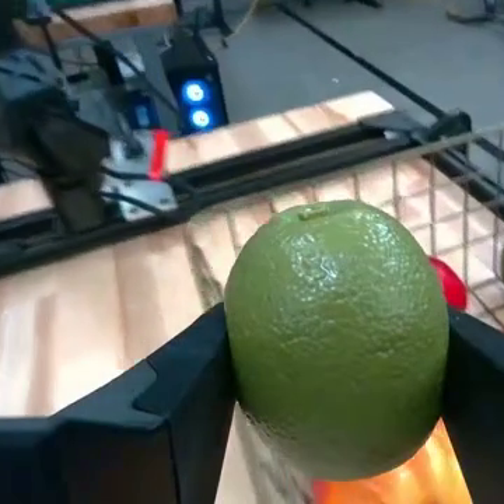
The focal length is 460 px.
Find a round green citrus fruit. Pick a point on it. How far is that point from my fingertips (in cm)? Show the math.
Where the fingertips would meet: pixel (345, 327), depth ≈ 10.9 cm
Round green citrus fruit: pixel (335, 303), depth ≈ 7.5 cm
Forward = object depth − fingertip depth = 7.5 − 10.9 = -3.4 cm
Right of the fingertips ≈ -0.5 cm
Down from the fingertips ≈ -1.0 cm
Straight-line distance = √(forward² + right² + down²) = √((-3.4)² + (-0.5)² + (-1.0)²) = 3.6 cm
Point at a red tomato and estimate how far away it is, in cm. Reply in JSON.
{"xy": [459, 287], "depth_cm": 29.9}
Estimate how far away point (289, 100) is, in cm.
261.7
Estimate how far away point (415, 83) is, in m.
2.71
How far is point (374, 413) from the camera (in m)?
0.07
